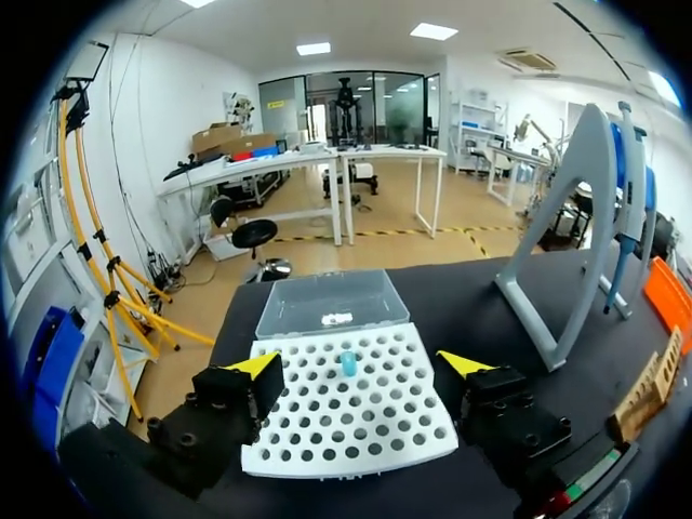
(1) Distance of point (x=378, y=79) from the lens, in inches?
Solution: 156.0 inches
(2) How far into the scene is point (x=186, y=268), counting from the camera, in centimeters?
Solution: 169.1 centimeters
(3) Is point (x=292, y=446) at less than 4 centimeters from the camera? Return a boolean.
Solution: False
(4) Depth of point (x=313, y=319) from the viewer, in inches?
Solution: 9.3 inches
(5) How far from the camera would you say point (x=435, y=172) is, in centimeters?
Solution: 378.4 centimeters
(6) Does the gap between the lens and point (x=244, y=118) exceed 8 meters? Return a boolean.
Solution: False
